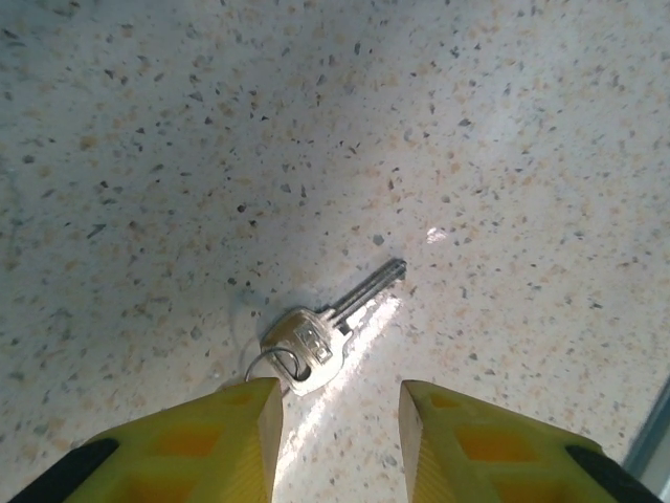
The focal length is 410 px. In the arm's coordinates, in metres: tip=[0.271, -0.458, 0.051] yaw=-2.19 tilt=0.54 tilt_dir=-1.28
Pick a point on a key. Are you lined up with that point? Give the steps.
Key: at (308, 334)
Going straight down, the gripper lands at: (302, 356)
Offset right in the image ≈ 0.002 m
Offset up in the image ≈ 0.008 m
Image right, in the arm's axes = (cos(yaw), sin(yaw)) = (cos(-2.19), sin(-2.19)) = (-0.580, -0.814)
Image up, in the arm's axes = (-sin(yaw), cos(yaw)) = (0.814, -0.580)
Move = offset right · image right + offset up · image up = 0.002 · (-0.580, -0.814) + 0.008 · (0.814, -0.580) = (0.005, -0.006) m
Goal = tip + move = (0.271, -0.458) + (0.005, -0.006) = (0.276, -0.464) m
Length of the move = √(0.005² + (-0.006)²) = 0.008 m
Lined up (within 0.02 m)? 0.008 < 0.02, so yes
